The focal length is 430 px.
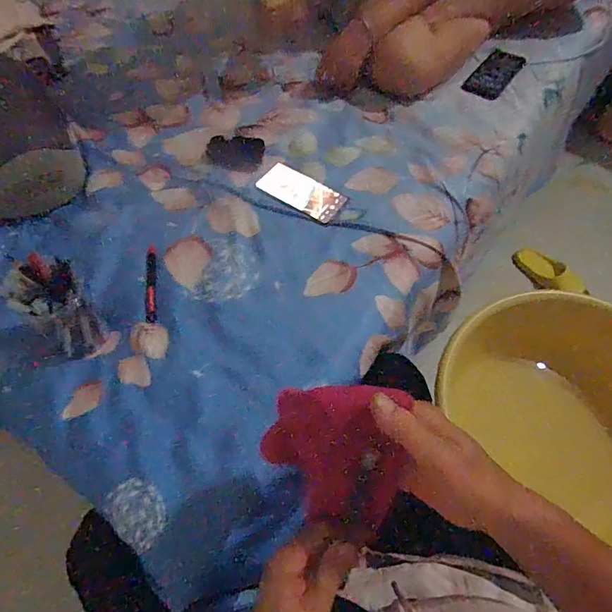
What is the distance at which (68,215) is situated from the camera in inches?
29.44

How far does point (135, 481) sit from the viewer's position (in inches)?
20.95

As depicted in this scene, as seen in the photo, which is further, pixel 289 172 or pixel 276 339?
pixel 289 172

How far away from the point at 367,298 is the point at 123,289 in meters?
0.38

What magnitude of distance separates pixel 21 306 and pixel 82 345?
89mm

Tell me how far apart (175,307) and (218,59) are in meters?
0.66

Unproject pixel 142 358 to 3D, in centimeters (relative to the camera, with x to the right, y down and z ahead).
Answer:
(-23.2, 7.4, 61.3)

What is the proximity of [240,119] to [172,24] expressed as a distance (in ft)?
1.23

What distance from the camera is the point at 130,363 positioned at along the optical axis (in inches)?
23.92

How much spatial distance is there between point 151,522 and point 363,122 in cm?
77.8

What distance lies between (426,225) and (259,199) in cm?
29.6

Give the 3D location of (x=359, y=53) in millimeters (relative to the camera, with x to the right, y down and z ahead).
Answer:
(114, -533, 912)

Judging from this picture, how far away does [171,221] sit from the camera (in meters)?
0.76

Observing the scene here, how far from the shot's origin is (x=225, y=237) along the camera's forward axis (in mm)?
735

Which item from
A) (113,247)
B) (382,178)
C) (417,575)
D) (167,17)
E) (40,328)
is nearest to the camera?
(417,575)

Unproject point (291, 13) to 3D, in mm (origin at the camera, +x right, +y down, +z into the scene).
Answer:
(-31, -631, 933)

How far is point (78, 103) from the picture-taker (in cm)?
92.0

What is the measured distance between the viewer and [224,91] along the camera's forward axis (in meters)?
0.96

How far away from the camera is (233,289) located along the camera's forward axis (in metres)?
0.67

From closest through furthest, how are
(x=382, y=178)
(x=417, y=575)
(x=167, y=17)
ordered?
(x=417, y=575), (x=382, y=178), (x=167, y=17)

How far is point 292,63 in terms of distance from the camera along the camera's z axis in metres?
0.95

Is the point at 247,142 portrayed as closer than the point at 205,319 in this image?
No

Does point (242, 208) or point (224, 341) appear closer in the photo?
point (224, 341)
